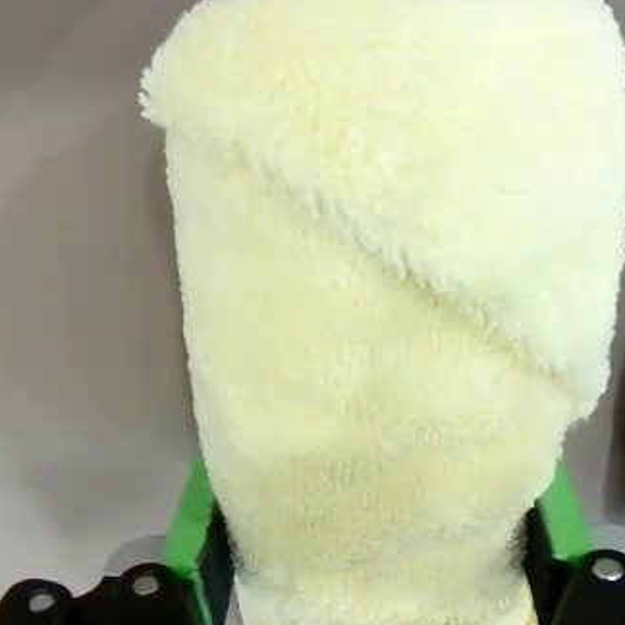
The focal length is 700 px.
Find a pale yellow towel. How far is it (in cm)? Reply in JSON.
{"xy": [386, 298], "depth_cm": 9.2}
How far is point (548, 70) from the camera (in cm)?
8.7
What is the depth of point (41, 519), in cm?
14.9
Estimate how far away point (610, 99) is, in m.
0.092
